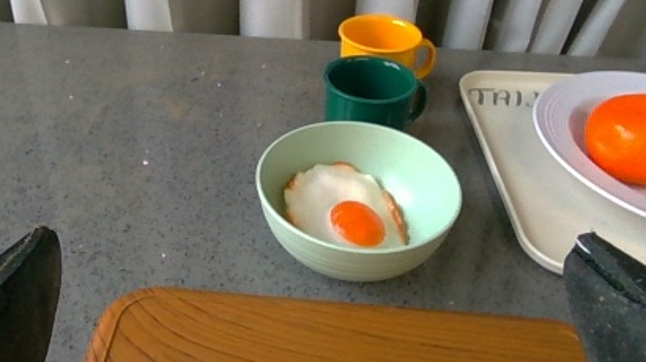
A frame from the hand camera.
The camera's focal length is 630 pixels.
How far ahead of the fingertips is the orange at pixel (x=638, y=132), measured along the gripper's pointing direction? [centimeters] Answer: About 31 cm.
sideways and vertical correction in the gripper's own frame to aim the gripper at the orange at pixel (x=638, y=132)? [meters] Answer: Right 0.27 m; down 0.17 m.
